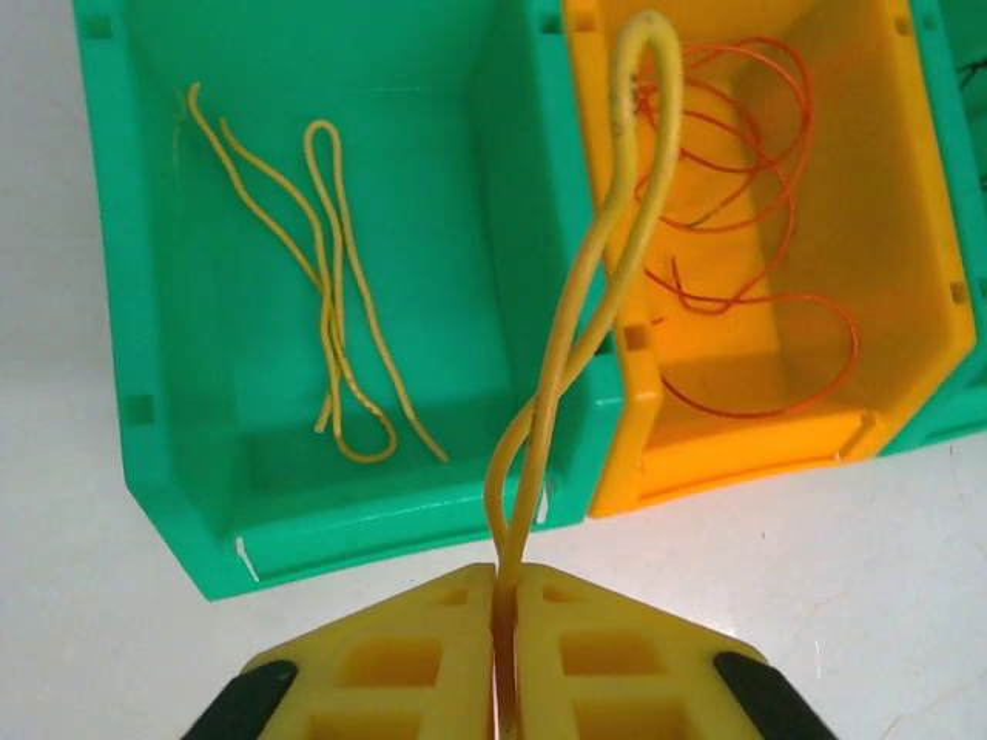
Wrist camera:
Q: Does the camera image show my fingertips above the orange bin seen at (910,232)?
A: No.
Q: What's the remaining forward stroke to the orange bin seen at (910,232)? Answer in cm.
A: 13 centimetres.
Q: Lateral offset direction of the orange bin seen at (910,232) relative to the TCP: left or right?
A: Right.
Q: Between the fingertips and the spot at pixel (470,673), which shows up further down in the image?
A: The spot at pixel (470,673).
